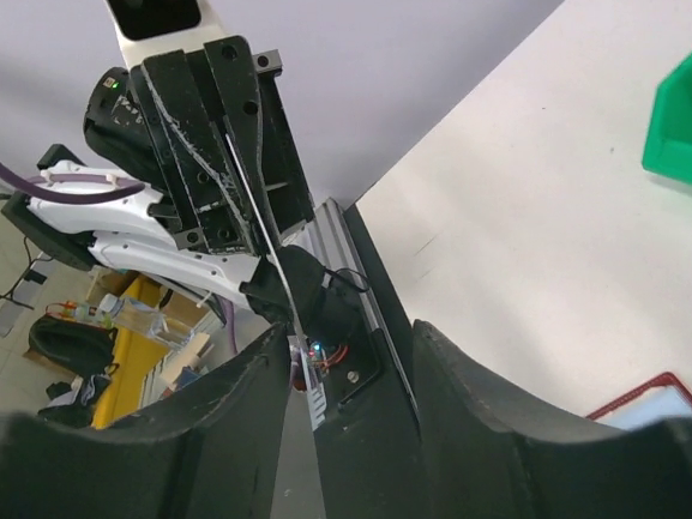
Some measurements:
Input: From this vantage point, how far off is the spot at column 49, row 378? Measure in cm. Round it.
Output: about 269cm
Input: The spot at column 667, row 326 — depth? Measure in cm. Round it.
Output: about 33cm
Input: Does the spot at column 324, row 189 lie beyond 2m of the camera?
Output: no
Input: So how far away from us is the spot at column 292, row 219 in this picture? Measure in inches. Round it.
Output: about 10in
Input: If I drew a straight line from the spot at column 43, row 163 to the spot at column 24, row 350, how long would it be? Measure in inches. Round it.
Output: about 108in
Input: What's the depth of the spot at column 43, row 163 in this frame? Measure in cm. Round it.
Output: about 48cm
